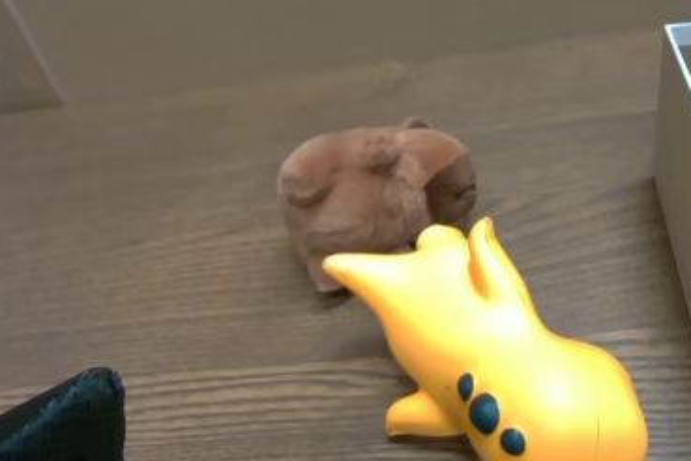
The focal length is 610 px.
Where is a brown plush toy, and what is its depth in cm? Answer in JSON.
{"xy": [375, 182], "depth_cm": 32.6}
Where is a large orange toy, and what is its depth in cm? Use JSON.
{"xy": [529, 390], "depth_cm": 20.4}
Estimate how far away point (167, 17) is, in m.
0.598
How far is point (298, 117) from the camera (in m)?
0.543
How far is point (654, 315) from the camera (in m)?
0.300
